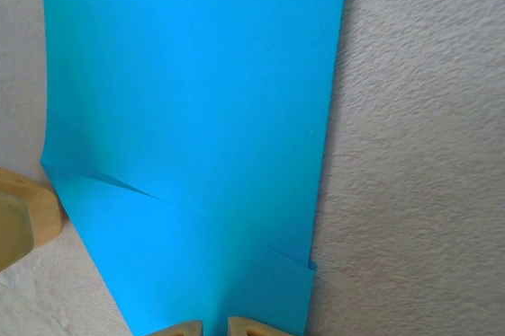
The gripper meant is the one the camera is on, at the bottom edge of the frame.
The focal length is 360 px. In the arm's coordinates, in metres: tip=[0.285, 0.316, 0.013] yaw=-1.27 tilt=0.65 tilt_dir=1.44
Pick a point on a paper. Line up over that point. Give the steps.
Paper: at (189, 128)
Going straight down, the gripper lands at: (221, 331)
Offset right in the picture ~ -0.008 m
Offset up in the picture ~ 0.054 m
Picture right, in the arm's axes = (cos(yaw), sin(yaw)) = (cos(-1.27), sin(-1.27)) = (0.296, -0.955)
Picture up, in the arm's axes = (-sin(yaw), cos(yaw)) = (0.955, 0.296)
Move = offset right * picture right + offset up * picture up = -0.008 * (0.296, -0.955) + 0.054 * (0.955, 0.296) = (0.049, 0.024) m
Target = tip + move = (0.285, 0.316) + (0.049, 0.024) = (0.334, 0.340) m
Distance to move = sqrt(0.049**2 + 0.024**2) = 0.055 m
Lined up before the move (within 0.02 m)? 0.055 >= 0.02, so no
